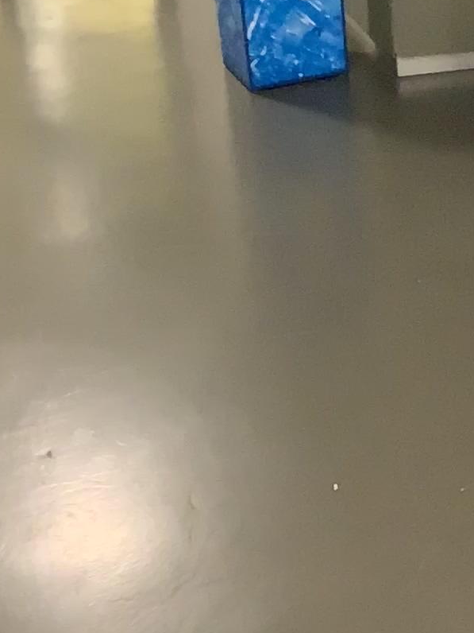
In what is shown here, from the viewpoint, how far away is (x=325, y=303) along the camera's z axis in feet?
9.67

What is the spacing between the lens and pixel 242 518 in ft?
7.55

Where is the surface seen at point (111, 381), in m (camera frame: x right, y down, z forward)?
(-0.27, 0.14, 2.75)

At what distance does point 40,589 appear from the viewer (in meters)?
2.19

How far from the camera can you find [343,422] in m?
2.52

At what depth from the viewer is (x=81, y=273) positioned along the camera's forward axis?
322 cm

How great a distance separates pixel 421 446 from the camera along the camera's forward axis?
242cm

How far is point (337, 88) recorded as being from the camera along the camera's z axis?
14.0ft

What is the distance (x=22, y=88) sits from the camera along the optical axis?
459 centimetres

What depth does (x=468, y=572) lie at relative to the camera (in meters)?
2.10
